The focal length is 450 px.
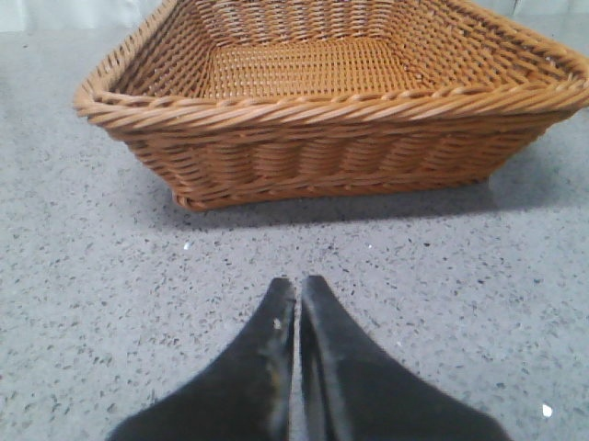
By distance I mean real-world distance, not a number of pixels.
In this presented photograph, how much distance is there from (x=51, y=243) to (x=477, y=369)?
19.7 centimetres

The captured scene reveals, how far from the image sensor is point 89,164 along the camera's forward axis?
0.288 m

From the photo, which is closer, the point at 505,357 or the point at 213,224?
the point at 505,357

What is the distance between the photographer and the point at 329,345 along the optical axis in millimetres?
76

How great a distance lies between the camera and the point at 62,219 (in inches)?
9.45

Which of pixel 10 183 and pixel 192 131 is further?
pixel 10 183

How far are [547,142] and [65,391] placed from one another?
0.980ft

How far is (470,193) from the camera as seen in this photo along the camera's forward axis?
25.0 cm

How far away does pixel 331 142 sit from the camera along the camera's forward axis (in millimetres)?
203

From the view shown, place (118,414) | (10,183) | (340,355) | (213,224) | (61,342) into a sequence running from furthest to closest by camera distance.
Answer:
(10,183) → (213,224) → (61,342) → (118,414) → (340,355)

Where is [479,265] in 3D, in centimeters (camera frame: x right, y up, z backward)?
(8.2, -2.8, -20.3)

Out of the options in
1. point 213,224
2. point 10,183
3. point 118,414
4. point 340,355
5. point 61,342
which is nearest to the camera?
point 340,355

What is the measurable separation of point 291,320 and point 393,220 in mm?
154

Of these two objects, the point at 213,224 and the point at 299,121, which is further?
the point at 213,224

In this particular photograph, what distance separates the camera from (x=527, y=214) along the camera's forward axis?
0.765ft

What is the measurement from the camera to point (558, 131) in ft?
1.022

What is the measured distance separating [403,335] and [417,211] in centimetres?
8.3

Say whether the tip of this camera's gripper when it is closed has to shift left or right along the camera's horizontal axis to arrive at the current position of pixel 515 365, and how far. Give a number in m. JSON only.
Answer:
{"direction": "right", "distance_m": 0.077}

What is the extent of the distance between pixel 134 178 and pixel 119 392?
14.6 centimetres

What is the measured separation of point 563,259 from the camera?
204 millimetres

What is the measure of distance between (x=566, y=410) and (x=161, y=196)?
20.7 centimetres

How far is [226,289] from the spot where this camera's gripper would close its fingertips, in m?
0.082

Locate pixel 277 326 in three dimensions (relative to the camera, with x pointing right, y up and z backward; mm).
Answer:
(-3, -22, -82)

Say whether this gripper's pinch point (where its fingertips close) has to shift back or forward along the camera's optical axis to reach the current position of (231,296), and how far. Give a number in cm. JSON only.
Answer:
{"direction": "forward", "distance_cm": 7.4}

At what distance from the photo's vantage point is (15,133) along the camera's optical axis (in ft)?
1.090

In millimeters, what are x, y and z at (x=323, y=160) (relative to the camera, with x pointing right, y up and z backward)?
(14, 20, -217)

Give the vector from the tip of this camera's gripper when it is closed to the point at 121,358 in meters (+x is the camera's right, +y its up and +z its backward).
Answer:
(-0.062, -0.024, -0.049)
